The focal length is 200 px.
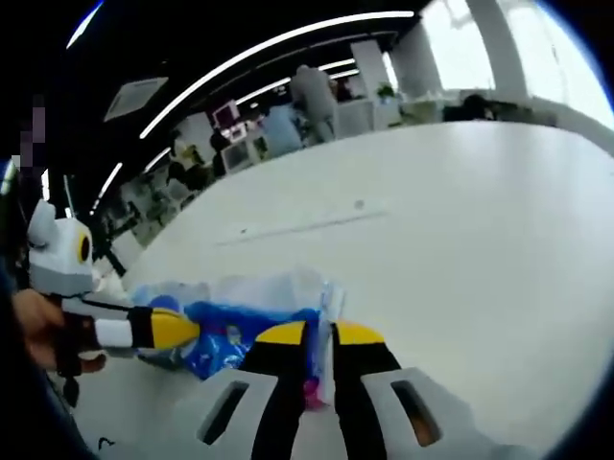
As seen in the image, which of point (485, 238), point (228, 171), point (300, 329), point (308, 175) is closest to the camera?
point (300, 329)

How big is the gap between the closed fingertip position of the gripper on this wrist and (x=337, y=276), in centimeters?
6.8

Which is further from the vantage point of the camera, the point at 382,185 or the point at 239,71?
the point at 239,71

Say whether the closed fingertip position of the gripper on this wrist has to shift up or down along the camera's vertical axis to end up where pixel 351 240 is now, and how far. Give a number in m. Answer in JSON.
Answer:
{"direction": "up", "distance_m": 0.048}

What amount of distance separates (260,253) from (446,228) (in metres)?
0.236

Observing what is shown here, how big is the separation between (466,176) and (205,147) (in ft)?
18.431

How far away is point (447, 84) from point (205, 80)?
15.242 ft

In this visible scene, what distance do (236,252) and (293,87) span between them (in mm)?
2401

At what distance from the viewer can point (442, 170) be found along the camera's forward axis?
300 millimetres

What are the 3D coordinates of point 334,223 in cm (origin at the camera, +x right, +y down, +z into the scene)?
(2.4, -1.3, 27.1)

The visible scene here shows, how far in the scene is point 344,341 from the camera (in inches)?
3.28

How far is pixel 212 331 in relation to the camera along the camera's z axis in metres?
0.150

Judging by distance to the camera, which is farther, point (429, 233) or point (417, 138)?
point (417, 138)

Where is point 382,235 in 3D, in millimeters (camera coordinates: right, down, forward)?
(74, 2, 220)

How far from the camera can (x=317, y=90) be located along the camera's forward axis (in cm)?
189.4

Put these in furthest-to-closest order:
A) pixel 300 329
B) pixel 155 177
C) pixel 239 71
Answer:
pixel 155 177
pixel 239 71
pixel 300 329

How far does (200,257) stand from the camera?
32.1cm

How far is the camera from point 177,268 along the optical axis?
320mm

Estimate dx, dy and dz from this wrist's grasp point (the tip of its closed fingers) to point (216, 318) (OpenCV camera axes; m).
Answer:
(-0.096, 0.017, 0.019)

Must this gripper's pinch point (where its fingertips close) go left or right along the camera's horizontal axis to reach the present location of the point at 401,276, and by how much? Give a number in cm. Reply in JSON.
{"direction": "right", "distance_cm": 6.4}

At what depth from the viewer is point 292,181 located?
0.479m

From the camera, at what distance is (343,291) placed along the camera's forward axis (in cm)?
17.5

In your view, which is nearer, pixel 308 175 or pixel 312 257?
pixel 312 257

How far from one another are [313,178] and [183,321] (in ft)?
1.276

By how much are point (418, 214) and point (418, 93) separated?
5154 mm

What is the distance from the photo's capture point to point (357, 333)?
0.089 metres

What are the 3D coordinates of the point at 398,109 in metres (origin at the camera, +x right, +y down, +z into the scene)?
(1.922, -2.899, 3.824)
